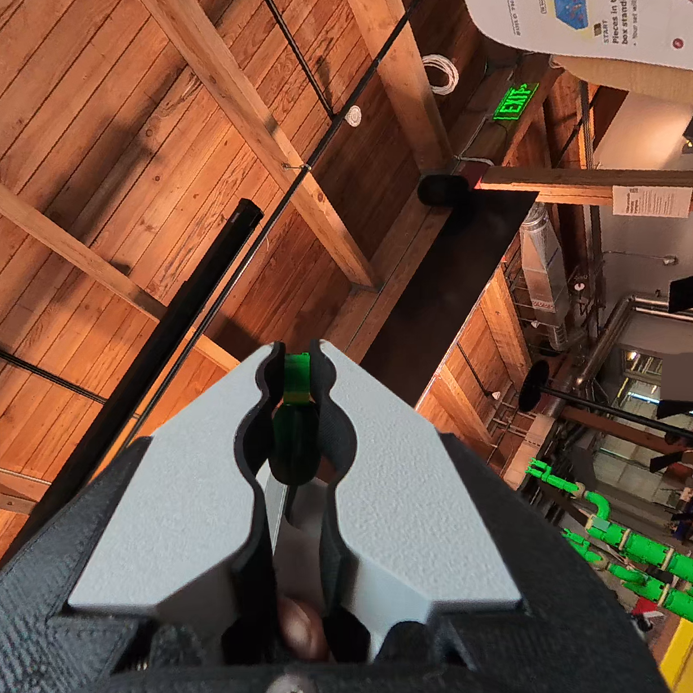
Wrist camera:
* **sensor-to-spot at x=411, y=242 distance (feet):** 13.2
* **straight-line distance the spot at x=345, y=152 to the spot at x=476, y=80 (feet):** 6.0
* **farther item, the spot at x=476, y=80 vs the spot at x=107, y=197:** spot at x=476, y=80
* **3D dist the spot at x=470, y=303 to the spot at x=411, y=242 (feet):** 2.9
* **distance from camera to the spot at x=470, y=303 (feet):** 11.4
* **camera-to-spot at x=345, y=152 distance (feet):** 11.7
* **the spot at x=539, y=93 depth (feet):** 14.0
